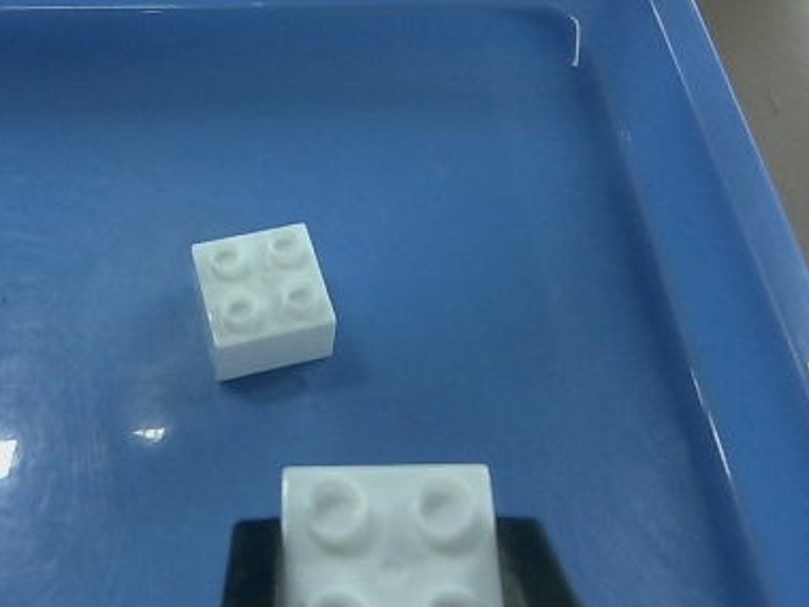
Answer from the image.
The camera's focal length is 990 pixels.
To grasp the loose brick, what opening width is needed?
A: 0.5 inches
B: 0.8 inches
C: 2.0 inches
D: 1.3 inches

D

